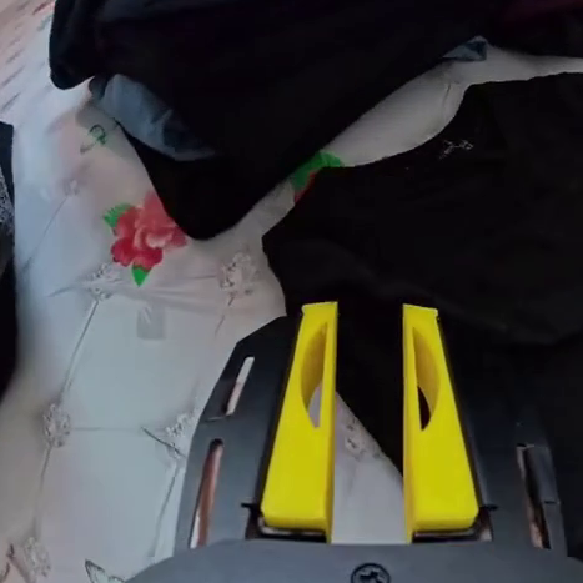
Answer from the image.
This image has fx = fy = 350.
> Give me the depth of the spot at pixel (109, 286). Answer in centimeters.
It's 28.1cm away.
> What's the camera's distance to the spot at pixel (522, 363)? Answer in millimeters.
About 191mm from the camera.
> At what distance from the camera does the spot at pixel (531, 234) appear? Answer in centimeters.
Approximately 22.2cm.
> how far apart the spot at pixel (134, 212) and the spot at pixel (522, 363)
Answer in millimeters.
The distance is about 336mm.
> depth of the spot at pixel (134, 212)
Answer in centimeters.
Maybe 30.6cm.
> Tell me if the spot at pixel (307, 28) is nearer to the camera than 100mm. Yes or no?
No.
